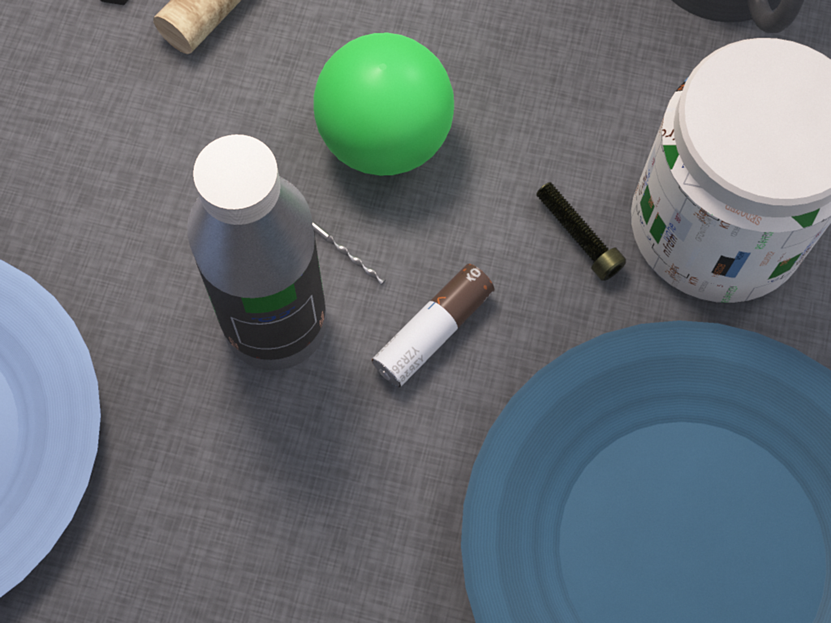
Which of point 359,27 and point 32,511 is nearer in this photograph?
point 32,511

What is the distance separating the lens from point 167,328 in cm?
59.2

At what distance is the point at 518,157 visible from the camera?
62.6 cm

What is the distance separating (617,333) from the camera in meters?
0.573

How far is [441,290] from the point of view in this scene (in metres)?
0.585

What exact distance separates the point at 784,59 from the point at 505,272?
6.31 inches

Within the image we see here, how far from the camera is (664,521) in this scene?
557 millimetres

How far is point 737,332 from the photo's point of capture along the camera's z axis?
57.4cm

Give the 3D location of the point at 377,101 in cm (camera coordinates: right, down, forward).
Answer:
(-1.7, -9.4, 56.5)

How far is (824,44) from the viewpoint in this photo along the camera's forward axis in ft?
2.140

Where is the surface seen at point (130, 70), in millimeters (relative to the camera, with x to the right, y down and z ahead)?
(-145, -123, 642)

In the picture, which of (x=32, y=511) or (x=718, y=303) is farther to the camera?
(x=718, y=303)

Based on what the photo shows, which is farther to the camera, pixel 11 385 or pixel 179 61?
pixel 179 61

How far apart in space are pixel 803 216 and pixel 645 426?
0.392ft

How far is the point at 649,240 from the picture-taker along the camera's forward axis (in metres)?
0.585

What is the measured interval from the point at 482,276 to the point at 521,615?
6.06 inches

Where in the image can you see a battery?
(433,324)

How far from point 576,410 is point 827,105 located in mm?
169
